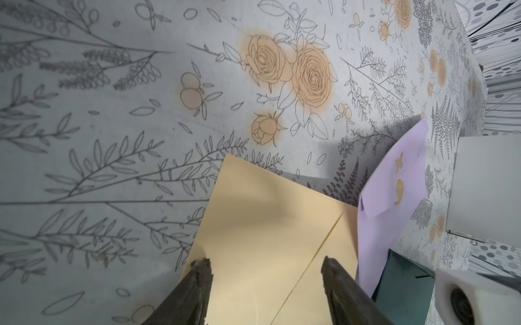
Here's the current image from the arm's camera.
The purple envelope at pixel (393, 192) lies to the gripper's right.
The gripper is lined up with the long cream envelope at pixel (272, 227) once it moves 0.5 centimeters right and 0.1 centimeters up.
